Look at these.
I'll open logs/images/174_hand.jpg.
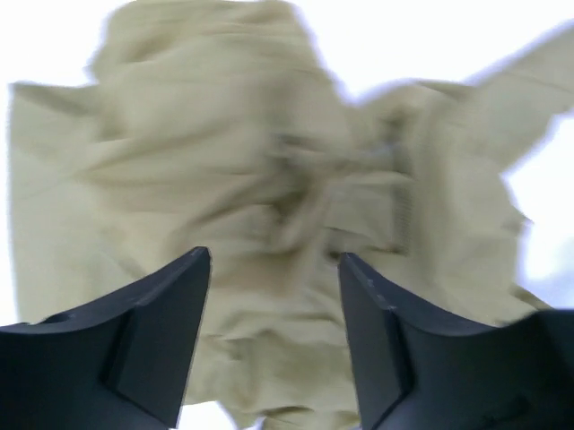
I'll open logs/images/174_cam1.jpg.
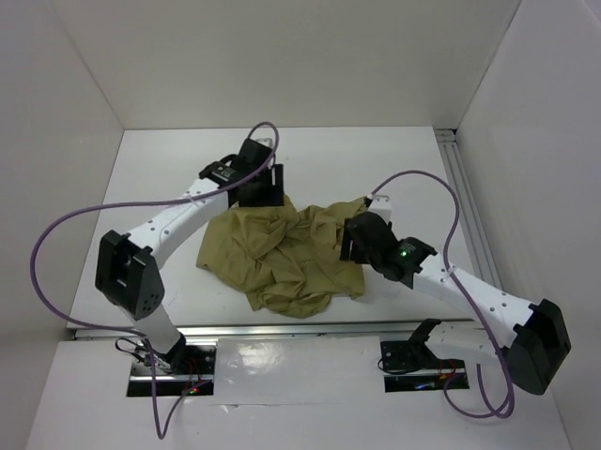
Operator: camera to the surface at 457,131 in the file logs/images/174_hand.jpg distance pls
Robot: Close to 26.4 cm.
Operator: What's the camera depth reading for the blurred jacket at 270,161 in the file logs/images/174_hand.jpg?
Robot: I'd say 25.0 cm.
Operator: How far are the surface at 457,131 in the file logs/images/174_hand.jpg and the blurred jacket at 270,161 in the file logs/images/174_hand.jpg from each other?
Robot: Straight line: 14.4 cm.
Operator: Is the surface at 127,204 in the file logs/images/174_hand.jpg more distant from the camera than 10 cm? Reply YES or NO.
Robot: YES.
